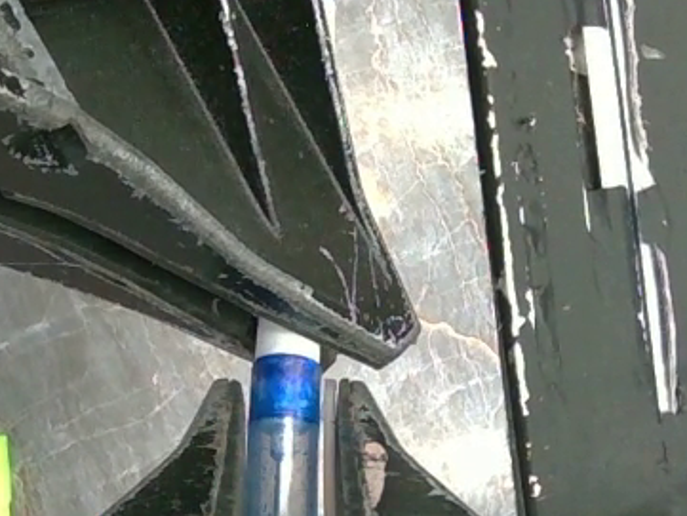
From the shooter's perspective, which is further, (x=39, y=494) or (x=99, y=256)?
(x=39, y=494)

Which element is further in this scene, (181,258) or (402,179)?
(402,179)

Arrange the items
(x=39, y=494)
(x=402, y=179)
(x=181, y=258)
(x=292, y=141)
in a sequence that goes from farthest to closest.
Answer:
(x=402, y=179)
(x=39, y=494)
(x=292, y=141)
(x=181, y=258)

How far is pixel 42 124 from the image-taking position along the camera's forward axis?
90 millimetres

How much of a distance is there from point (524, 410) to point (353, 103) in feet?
0.468

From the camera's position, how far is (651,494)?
34.6 cm

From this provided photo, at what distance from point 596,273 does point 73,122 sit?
0.294 m

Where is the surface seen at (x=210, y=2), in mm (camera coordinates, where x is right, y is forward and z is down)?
(-20, 121, -37)

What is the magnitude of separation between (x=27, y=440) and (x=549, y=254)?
0.219m

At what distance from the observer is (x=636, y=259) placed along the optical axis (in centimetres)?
35.7

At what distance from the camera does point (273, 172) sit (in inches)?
5.33

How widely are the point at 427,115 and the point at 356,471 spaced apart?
0.258 metres

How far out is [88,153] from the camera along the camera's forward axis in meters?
0.097

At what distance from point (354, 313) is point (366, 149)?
0.199m

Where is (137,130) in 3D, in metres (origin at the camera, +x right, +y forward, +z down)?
(-0.029, 0.115, -0.018)

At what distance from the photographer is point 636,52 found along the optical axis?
14.28 inches

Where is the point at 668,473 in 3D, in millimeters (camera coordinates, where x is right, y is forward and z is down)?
(137, 349, 91)

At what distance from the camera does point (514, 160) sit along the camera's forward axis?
349 millimetres

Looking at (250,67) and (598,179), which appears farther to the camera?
(598,179)

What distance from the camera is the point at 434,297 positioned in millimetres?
335

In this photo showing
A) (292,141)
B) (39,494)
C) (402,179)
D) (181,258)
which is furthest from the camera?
(402,179)

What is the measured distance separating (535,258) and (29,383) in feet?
0.679

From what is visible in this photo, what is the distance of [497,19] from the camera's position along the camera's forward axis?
35.2 cm
